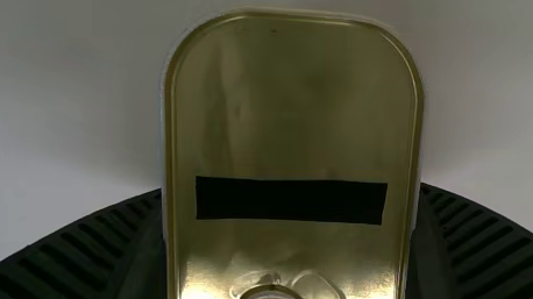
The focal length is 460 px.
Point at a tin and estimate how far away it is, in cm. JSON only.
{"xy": [291, 121], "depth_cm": 10.2}
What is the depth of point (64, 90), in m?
0.141
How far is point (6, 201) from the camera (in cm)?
14.8
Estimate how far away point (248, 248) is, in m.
0.109
